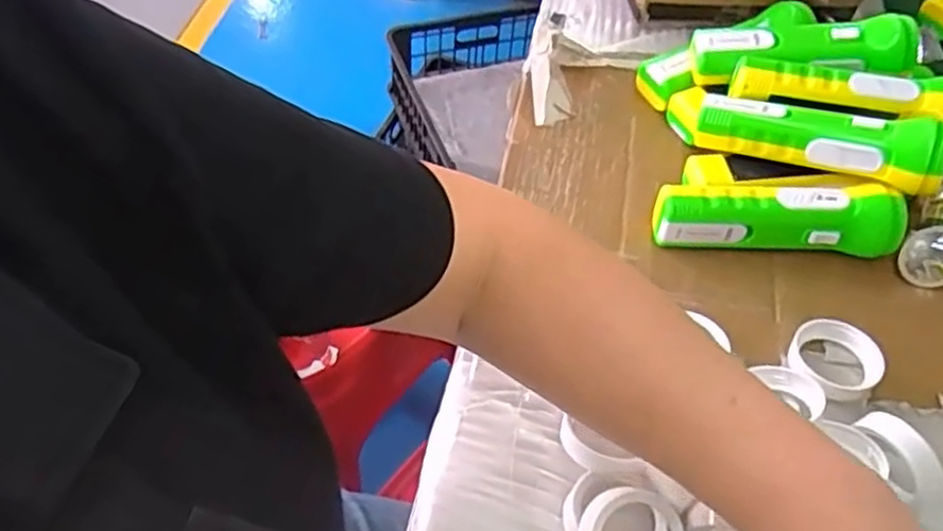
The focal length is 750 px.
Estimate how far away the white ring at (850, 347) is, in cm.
48.0
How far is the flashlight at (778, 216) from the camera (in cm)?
52.8
